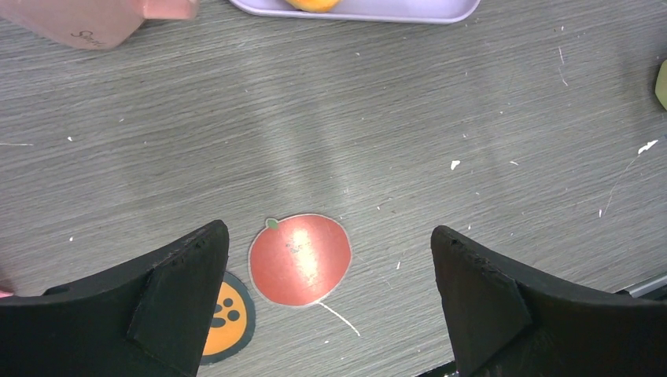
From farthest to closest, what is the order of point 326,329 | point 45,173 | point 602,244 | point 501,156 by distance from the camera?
point 602,244 → point 501,156 → point 326,329 → point 45,173

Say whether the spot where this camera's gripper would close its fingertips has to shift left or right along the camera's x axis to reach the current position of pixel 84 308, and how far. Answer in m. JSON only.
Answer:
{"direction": "left", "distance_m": 0.045}

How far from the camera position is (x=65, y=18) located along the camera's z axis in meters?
0.17

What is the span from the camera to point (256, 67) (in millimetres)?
263

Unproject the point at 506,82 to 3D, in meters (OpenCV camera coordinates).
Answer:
(0.161, -0.101, 0.315)

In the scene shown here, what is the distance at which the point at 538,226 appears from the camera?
34.2cm

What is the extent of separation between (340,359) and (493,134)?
0.25m

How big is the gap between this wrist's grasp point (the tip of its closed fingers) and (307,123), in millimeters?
148

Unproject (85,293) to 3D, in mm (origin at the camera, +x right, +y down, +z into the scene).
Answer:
(-52, 22, 71)

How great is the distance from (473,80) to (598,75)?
0.14m

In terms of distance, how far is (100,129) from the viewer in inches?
9.58

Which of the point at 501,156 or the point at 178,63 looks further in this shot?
the point at 501,156

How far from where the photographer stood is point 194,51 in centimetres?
25.2

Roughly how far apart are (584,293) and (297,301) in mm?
245

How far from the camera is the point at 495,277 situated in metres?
0.09

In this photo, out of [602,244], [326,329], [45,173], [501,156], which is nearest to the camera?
[45,173]

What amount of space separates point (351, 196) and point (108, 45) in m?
0.20

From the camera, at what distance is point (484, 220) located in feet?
1.07

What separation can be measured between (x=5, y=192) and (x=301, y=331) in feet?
0.80

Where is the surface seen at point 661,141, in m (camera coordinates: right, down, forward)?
(0.358, -0.053, 0.367)

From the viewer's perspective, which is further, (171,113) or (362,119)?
(362,119)

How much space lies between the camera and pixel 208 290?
0.410 feet

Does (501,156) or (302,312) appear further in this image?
(501,156)

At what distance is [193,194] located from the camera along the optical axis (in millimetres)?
263

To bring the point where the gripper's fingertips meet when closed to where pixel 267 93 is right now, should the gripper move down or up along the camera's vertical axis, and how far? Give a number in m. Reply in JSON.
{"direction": "up", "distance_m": 0.095}

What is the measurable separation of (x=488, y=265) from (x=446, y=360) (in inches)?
11.36

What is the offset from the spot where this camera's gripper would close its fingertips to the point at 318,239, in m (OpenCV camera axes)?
(-0.010, 0.024, 0.140)
